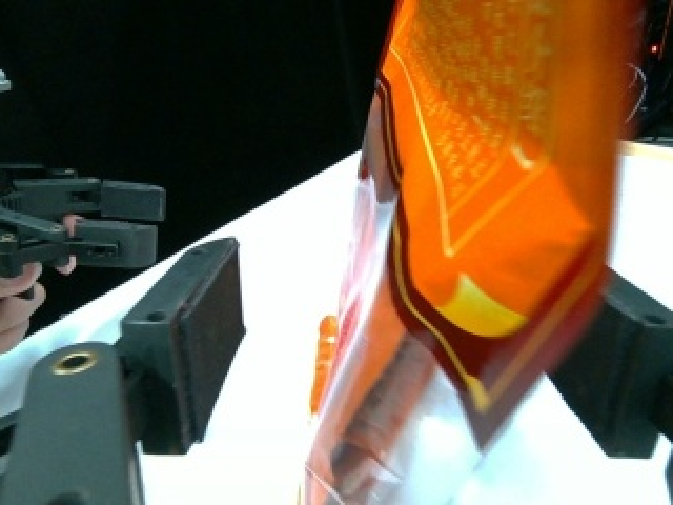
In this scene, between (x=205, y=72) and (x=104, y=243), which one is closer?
(x=104, y=243)

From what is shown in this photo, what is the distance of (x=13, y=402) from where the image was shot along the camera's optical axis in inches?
12.76

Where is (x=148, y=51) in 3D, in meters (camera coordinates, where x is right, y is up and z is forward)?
(-0.436, 0.466, 1.055)

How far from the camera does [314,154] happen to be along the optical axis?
1.432 meters

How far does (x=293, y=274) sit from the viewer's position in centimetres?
36.9

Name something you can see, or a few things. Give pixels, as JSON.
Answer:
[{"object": "pouch", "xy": [484, 190]}]

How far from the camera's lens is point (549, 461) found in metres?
0.204

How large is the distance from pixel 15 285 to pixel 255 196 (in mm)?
1134

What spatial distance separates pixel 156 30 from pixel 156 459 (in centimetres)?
106.0

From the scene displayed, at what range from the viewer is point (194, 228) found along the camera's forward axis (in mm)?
1290

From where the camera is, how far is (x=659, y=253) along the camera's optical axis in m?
0.298

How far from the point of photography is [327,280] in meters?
0.352

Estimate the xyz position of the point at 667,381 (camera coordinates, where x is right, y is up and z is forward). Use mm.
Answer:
(52, -20, 71)

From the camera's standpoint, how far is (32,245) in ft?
0.756

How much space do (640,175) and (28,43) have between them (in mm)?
1077

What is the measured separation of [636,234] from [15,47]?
1095 millimetres

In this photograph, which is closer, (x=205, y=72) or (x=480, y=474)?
(x=480, y=474)
